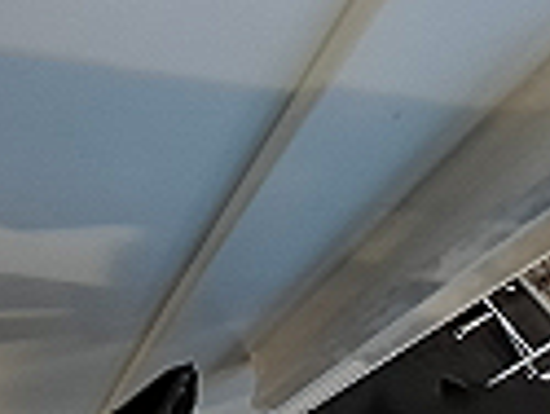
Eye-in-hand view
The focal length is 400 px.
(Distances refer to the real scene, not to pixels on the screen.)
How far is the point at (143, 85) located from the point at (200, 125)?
About 1.8 cm apart.
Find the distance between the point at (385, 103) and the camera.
I'd say 11.6 cm.
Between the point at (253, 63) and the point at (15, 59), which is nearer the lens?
The point at (15, 59), I think.
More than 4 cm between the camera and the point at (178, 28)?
Yes
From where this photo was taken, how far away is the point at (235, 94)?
Around 9.1 cm.
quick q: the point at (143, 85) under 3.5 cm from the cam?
No
